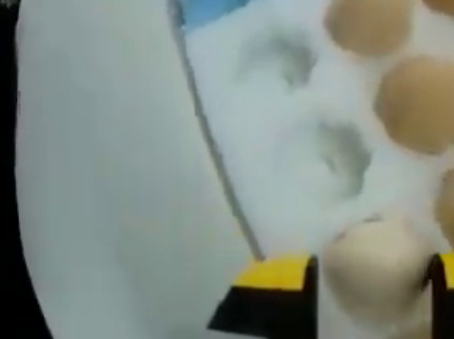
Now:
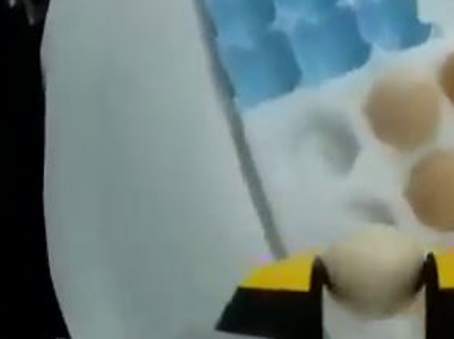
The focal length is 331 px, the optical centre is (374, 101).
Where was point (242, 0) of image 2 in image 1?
out of view
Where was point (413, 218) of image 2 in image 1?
[386, 138]
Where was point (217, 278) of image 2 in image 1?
[171, 233]
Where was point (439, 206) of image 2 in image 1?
[417, 123]
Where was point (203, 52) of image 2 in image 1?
out of view
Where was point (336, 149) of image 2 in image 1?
[291, 63]
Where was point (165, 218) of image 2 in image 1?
[120, 170]
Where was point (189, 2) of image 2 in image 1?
out of view
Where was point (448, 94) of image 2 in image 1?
out of view
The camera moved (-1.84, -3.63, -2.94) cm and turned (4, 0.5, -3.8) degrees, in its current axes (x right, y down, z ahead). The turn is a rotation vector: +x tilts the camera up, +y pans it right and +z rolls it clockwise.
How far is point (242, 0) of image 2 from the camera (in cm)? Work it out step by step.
Match in image 1: out of view, so can't triangulate
Depth by eye ≈ 22.5 cm
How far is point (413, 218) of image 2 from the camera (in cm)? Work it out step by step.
Match in image 1: (386, 138)
Lens distortion: too large to triangulate
Depth by eye ≈ 16.7 cm
